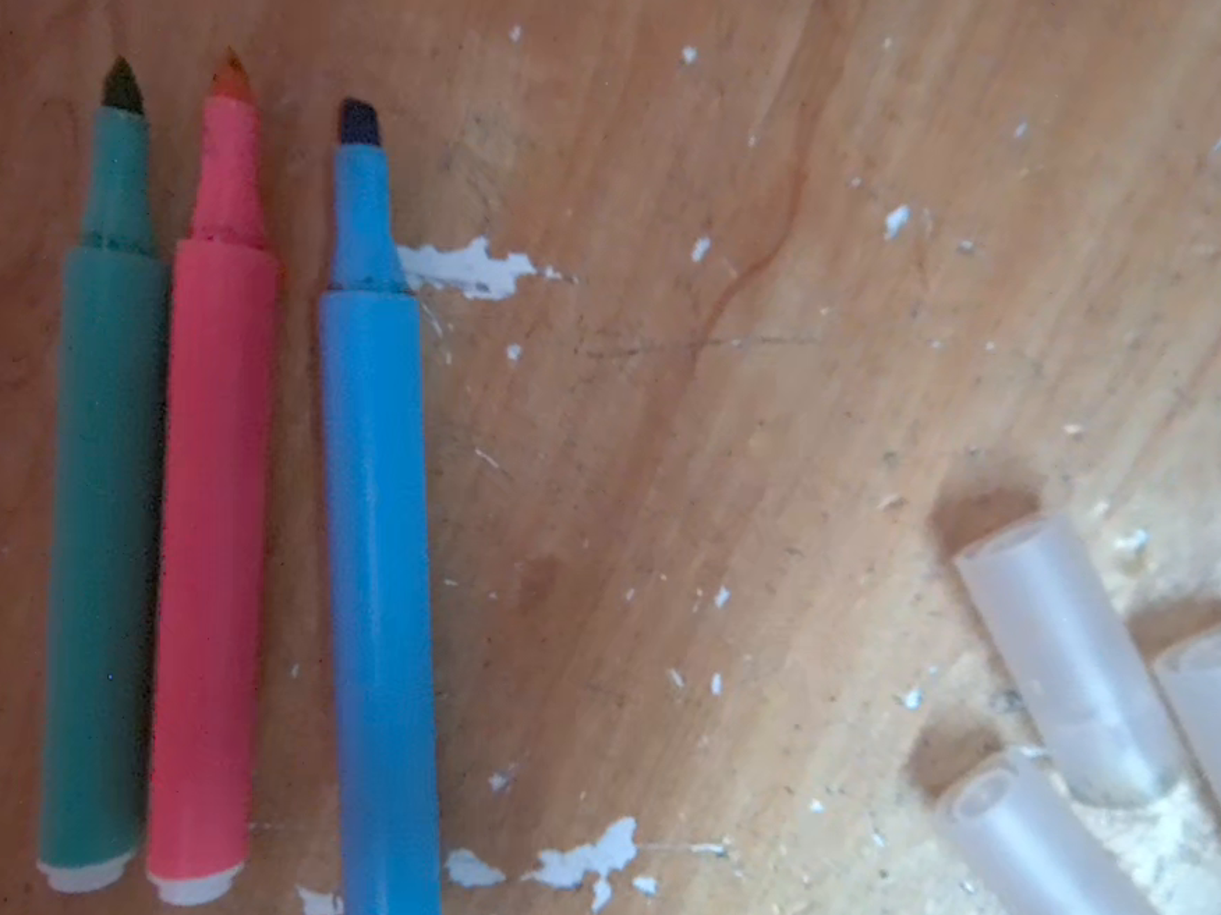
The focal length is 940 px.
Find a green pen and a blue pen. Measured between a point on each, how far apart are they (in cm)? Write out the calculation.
Green pen: at (112, 280), depth ≈ 14.2 cm
Blue pen: at (372, 321), depth ≈ 13.5 cm
Offset across the image ≈ 4.2 cm
Depth offset = 14.2 - 13.5 = 0.7 cm
Total distance = sqrt(offset across the image^2 + depth offset^2) = sqrt(4.2^2 + 0.7^2) = 4.3 cm
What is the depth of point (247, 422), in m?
0.144
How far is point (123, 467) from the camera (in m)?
0.148
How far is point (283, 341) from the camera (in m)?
0.151
